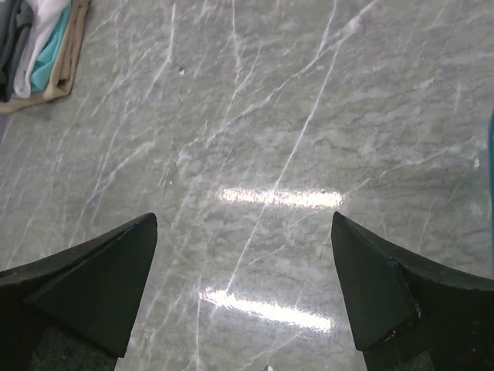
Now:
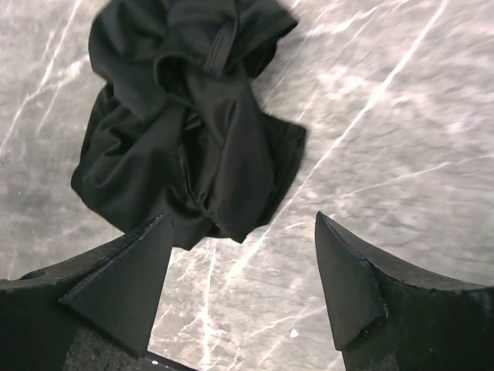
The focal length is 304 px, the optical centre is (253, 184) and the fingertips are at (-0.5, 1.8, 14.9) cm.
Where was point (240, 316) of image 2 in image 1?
[224, 355]
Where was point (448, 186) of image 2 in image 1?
[376, 199]
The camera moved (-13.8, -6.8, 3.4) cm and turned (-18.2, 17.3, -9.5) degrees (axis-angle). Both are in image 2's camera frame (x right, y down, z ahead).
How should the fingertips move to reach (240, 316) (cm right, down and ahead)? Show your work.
In image 1: (224, 355)
Lens distortion: small
With the camera's turn undone = (224, 355) rotated by (18.2, -17.3, 9.5) degrees = (114, 239)
Shift in x = 114 - 240 = -126 px
Pixels from centre = 114 - 253 = -139 px
Depth = (focal length × move right - pixels from centre × move ahead) / shift = (304 × (-13.8) - (-139) × 3.4) / (-126) = (-4195.2 - (-472.6)) / (-126) = -3722.6 / (-126) = 29.5 cm
Right of the camera ≈ -1.3 cm
Down from the camera ≈ 13.0 cm
From the fingertips = (right, down, depth) - fingertips = (-1.3, 13.0, 29.5) - (-0.5, 1.8, 14.9) = (-0.8, 11.2, 14.6) cm
Between the fingers? no
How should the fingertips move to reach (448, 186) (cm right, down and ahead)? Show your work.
In image 1: (376, 199)
Lens distortion: small
With the camera's turn undone = (376, 199) rotated by (18.2, -17.3, 9.5) degrees = (284, 115)
Shift in x = 284 - 448 = -164 px
Pixels from centre = 284 - 253 = 31 px
Depth = (focal length × move right - pixels from centre × move ahead) / shift = (304 × (-13.8) - 31 × 3.4) / (-164) = (-4195.2 - 105.4) / (-164) = -4300.6 / (-164) = 26.2 cm
Right of the camera ≈ 17.0 cm
Down from the camera ≈ 0.2 cm
From the fingertips = (right, down, depth) - fingertips = (17.0, 0.2, 26.2) - (-0.5, 1.8, 14.9) = (17.5, -1.6, 11.3) cm
Between the fingers? no
